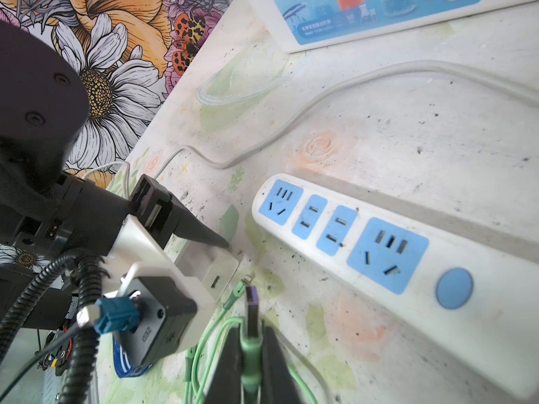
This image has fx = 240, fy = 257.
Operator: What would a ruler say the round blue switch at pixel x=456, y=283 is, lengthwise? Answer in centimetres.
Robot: 2.0 centimetres
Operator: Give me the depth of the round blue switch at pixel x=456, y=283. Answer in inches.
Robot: 4.7 inches
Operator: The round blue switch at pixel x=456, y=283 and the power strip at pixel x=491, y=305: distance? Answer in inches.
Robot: 0.6 inches
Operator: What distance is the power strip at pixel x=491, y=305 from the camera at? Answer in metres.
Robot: 0.110 metres
